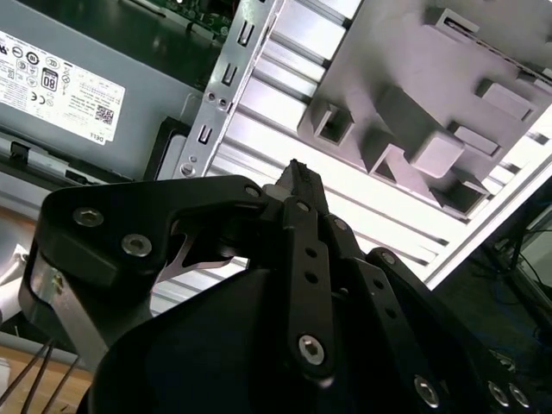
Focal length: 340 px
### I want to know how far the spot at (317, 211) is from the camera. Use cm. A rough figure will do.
13

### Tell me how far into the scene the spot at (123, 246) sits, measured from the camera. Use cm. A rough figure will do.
7

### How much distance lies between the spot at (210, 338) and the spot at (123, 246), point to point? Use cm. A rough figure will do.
3

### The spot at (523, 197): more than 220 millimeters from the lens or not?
Yes.

